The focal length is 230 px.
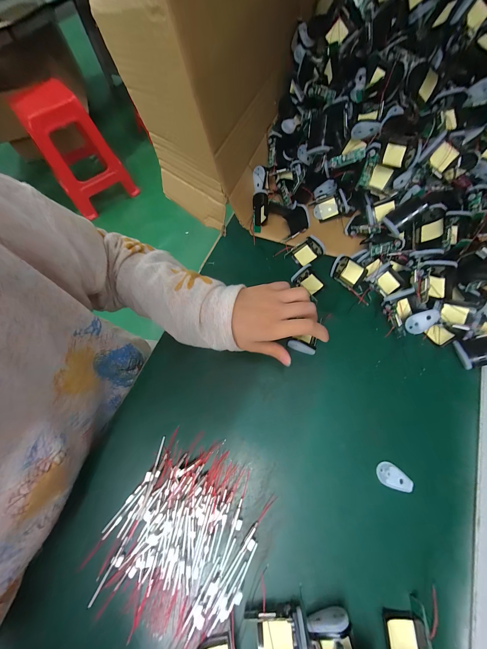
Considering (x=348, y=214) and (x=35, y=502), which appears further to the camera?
(x=348, y=214)

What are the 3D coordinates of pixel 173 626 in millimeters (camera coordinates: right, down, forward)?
(-64, 278, 209)

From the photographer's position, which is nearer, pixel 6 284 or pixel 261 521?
pixel 6 284

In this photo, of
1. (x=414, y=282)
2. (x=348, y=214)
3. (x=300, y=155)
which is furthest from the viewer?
(x=300, y=155)

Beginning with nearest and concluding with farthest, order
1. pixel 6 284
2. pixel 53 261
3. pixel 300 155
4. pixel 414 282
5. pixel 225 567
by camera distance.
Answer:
pixel 6 284 → pixel 53 261 → pixel 225 567 → pixel 414 282 → pixel 300 155

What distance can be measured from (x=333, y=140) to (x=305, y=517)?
516 millimetres

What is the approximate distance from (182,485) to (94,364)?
0.160 metres

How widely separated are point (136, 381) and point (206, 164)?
0.996 ft

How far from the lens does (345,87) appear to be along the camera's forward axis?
1.129 ft

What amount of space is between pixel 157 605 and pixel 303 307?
323 millimetres

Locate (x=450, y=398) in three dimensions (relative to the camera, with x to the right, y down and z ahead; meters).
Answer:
(0.246, 0.089, 0.272)

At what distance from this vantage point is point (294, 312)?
254 mm

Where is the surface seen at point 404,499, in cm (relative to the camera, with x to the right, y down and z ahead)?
(16.9, 18.4, 24.0)

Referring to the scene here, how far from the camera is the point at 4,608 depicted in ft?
0.641

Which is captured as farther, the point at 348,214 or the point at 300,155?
the point at 300,155

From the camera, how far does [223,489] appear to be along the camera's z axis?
0.795 feet

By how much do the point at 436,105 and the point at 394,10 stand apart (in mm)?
150

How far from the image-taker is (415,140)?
0.959 feet

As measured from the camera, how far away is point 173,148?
0.349m

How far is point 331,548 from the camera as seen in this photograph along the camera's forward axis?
22.9cm

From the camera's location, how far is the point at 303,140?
389 mm

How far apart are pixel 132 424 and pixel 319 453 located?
232mm

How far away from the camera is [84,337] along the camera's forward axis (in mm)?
230
